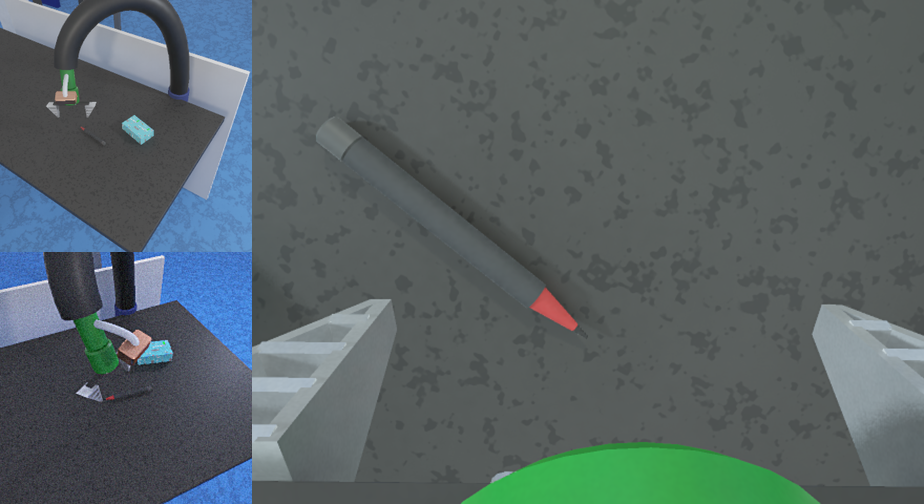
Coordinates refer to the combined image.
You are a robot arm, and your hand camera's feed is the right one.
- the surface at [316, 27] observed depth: 20.8 cm
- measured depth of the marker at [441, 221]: 21.5 cm
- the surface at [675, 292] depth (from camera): 23.9 cm
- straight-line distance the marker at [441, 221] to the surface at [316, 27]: 9.0 cm
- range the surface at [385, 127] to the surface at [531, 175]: 6.3 cm
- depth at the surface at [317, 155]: 22.0 cm
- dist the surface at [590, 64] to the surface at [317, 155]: 11.9 cm
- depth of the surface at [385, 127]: 21.8 cm
